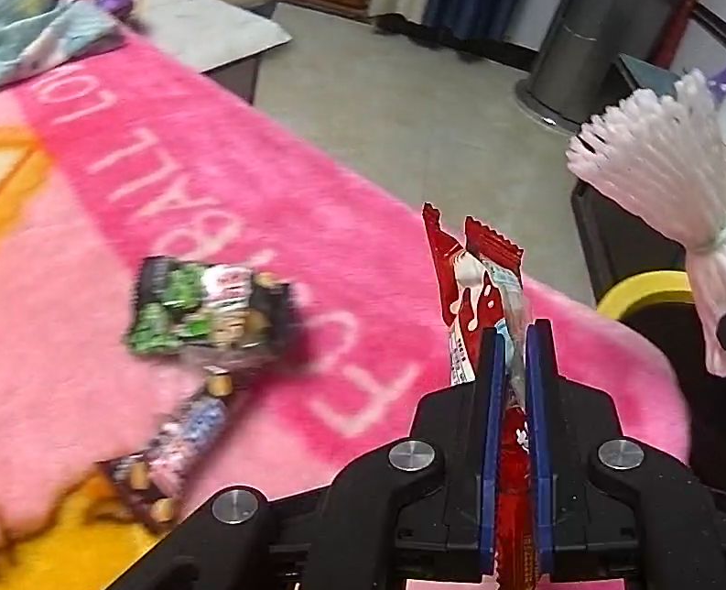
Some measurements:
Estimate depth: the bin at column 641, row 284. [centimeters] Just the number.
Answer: 41.9
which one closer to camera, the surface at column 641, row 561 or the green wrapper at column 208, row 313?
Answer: surface at column 641, row 561
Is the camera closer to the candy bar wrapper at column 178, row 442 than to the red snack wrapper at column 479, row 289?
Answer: no
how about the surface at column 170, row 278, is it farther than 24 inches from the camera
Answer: no
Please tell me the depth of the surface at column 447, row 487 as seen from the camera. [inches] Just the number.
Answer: 3.2
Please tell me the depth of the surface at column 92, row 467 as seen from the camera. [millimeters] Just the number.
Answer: 192
